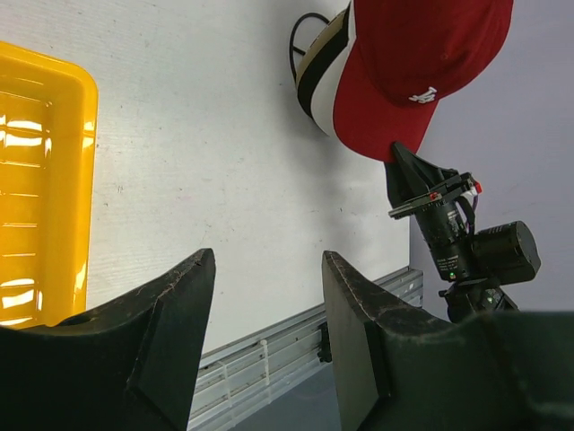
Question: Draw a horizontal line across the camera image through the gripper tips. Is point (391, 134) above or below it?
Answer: Above

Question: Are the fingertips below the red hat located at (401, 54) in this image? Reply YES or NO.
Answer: YES

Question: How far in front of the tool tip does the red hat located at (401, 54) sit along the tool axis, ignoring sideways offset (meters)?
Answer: 0.282 m

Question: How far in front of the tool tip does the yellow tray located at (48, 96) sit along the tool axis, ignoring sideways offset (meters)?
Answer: 0.166 m

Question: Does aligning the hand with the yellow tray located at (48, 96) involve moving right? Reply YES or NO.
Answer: NO

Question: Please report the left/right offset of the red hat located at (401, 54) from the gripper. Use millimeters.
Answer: Right by 129 mm

